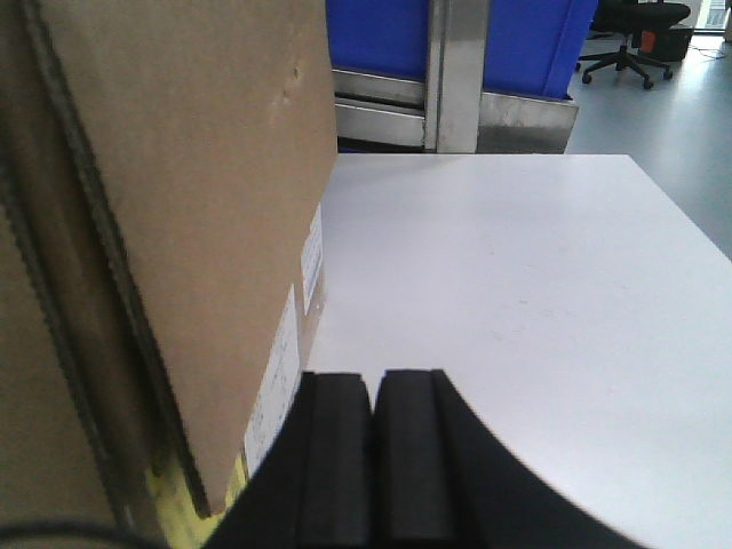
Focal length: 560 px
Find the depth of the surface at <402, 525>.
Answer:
About 70mm
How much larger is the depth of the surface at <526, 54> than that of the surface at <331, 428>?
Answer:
About 621mm
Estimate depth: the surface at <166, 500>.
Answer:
About 140mm
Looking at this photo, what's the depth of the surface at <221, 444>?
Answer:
About 155mm
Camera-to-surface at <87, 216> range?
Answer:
About 101mm
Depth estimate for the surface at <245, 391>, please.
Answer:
About 178mm
